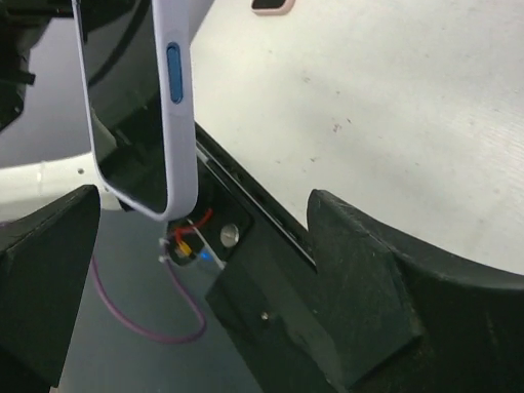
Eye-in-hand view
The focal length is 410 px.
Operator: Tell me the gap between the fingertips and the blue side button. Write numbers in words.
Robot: five centimetres
